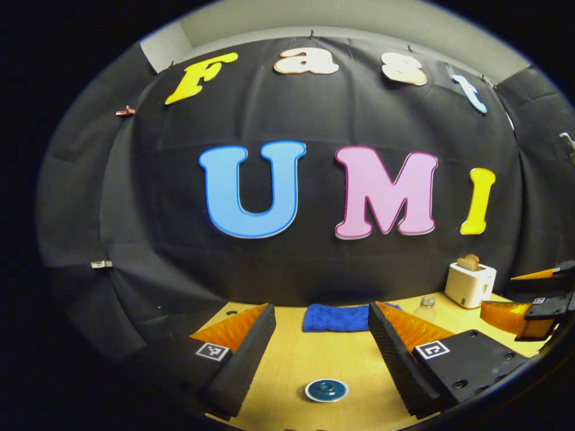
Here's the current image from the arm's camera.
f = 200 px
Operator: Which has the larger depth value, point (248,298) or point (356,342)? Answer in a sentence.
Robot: Point (248,298), it's more distant.
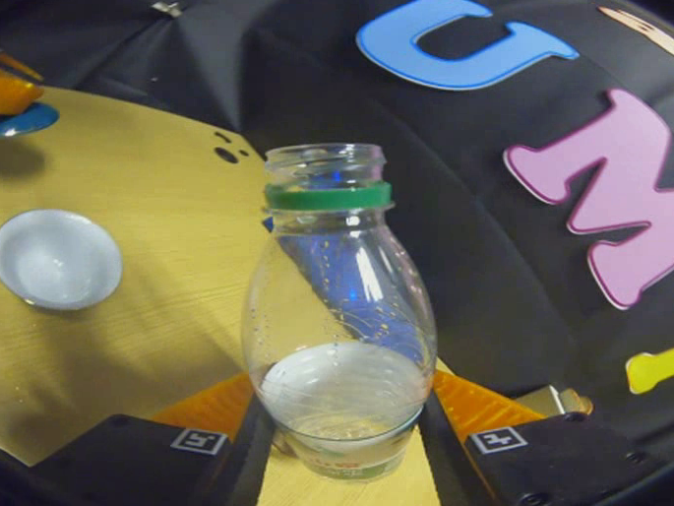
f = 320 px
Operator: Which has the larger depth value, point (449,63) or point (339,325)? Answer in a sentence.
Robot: Point (449,63), it's more distant.
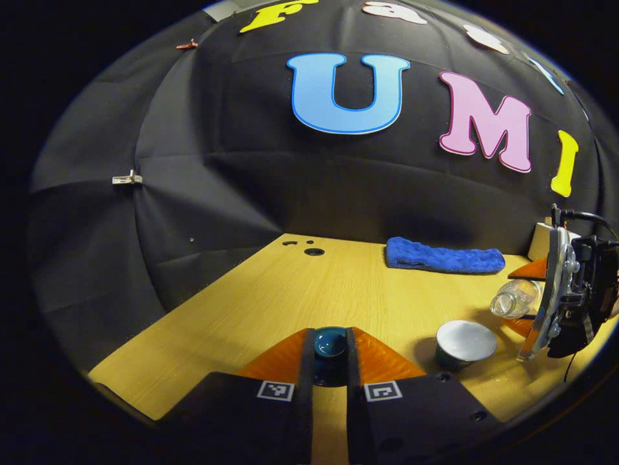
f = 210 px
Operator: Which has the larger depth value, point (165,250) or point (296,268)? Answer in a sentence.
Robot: Point (165,250), it's more distant.
